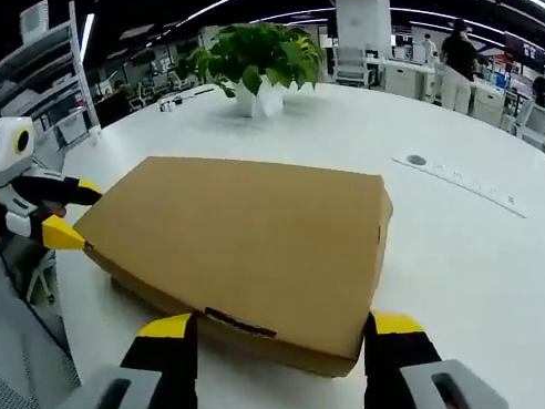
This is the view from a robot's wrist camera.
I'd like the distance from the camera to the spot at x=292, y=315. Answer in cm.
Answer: Somewhere near 10 centimeters.
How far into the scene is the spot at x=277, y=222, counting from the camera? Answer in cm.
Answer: Around 15 centimeters.
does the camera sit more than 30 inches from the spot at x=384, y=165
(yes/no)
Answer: No.
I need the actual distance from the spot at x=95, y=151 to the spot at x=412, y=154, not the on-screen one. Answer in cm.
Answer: They're about 112 centimeters apart.
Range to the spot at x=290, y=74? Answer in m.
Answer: Its depth is about 0.55 meters.
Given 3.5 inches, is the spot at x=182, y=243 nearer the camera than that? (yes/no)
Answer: No.
